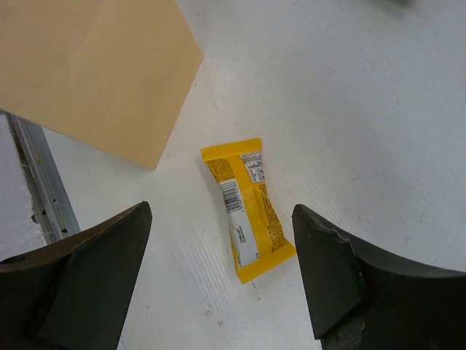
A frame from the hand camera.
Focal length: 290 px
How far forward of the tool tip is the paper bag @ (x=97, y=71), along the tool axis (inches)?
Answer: 4.2 inches from the fingertips.
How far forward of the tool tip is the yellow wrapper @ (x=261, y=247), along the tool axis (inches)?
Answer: 1.6 inches from the fingertips.
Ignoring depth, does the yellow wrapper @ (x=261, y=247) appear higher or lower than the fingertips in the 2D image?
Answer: In the 2D image, the yellow wrapper @ (x=261, y=247) appears lower than the fingertips.
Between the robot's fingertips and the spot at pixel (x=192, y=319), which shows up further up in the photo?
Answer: In the photo, the robot's fingertips appear further up.
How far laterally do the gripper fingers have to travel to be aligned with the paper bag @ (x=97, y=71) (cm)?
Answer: Best guess: 9.2 centimeters to the left.
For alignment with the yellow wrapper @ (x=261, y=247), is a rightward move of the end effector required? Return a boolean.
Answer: True
